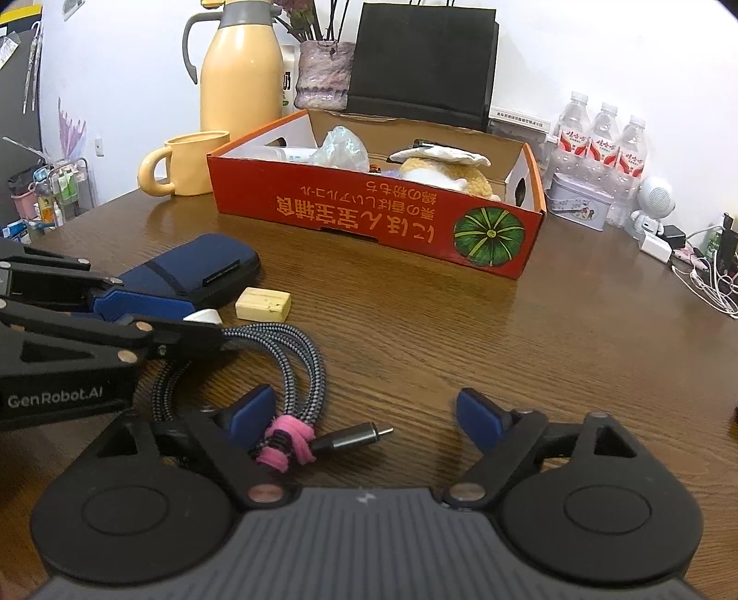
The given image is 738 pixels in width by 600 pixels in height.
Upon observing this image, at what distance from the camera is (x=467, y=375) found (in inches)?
7.49

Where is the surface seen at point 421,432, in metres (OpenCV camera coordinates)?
(0.026, 0.060, 0.157)

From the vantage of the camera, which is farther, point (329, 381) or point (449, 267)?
point (449, 267)

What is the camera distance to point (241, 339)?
173mm

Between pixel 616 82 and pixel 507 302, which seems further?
pixel 616 82

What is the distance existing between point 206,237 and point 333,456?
0.193 meters

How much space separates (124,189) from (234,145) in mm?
1270

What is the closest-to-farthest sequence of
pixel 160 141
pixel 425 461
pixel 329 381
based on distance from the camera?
pixel 425 461 < pixel 329 381 < pixel 160 141

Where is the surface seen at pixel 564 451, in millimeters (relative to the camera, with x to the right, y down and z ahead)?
(53, 38, 76)

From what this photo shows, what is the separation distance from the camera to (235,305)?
218 mm

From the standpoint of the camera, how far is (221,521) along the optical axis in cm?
4.5

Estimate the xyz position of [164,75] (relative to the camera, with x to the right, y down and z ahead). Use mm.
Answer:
(-670, -768, 789)

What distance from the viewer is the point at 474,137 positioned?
40.9 cm

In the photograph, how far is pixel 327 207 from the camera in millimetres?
301

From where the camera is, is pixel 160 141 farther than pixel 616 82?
Yes

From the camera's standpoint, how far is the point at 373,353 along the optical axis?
0.653 ft

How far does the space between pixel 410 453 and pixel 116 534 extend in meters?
0.131

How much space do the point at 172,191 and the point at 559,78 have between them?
686mm

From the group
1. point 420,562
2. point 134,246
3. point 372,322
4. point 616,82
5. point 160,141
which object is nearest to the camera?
point 420,562

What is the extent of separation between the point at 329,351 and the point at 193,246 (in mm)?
132

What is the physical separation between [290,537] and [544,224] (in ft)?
1.633

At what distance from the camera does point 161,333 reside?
12.3 centimetres

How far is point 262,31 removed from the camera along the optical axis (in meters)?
0.377
